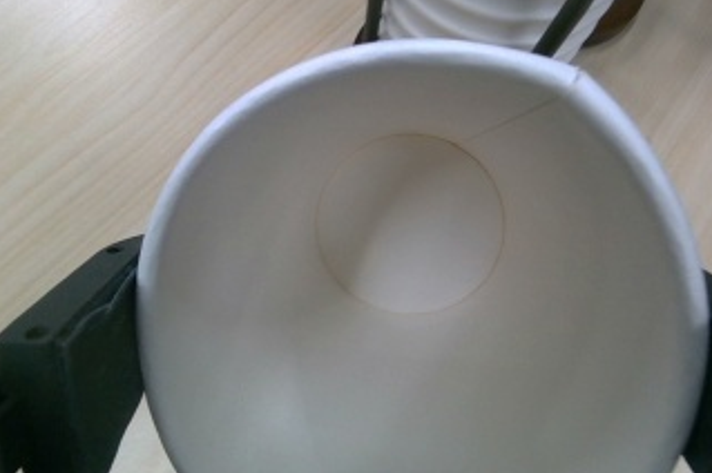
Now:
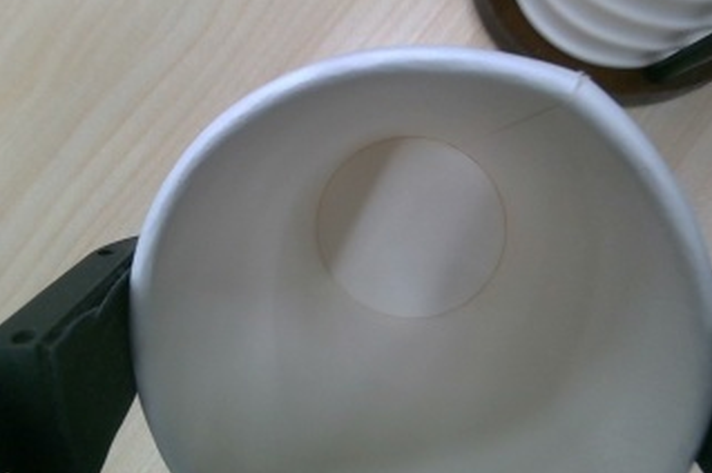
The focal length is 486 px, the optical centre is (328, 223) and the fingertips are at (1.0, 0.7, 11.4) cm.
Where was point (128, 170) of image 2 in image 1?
[67, 197]
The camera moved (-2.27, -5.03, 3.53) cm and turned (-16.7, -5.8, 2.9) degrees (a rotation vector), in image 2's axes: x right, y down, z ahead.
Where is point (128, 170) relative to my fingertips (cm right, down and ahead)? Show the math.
Same point in image 1: (67, 197)
Lens distortion: small
With the camera's turn undone = (67, 197) rotated by (16.7, 5.8, -2.9) degrees = (111, 66)
Parallax in y = 66 − 170 = -104 px
Pixels from centre = 66 − 223 = -157 px
Depth = (focal length × move down − pixels from centre × move ahead) ÷ parallax = (486 × (-5.03) − (-157) × 3.53) ÷ (-104) = (-2444.58 − (-554.21)) ÷ (-104) = -1890.37 ÷ (-104) = 18.2 cm
Right of the camera = (x − centre x) × depth ÷ focal length = (128 − 328) × 18.2 ÷ 486 = -7.5 cm
Down from the camera = (y − centre y) × depth ÷ focal length = (170 − 223) × 18.2 ÷ 486 = -2.0 cm
Offset = (right, down, depth) − fingertips = (-7.5, -2.0, 18.2) − (1.0, 0.7, 11.4) = (-8.5, -2.7, 6.8) cm
If I closed now, would that point be between the fingertips? no
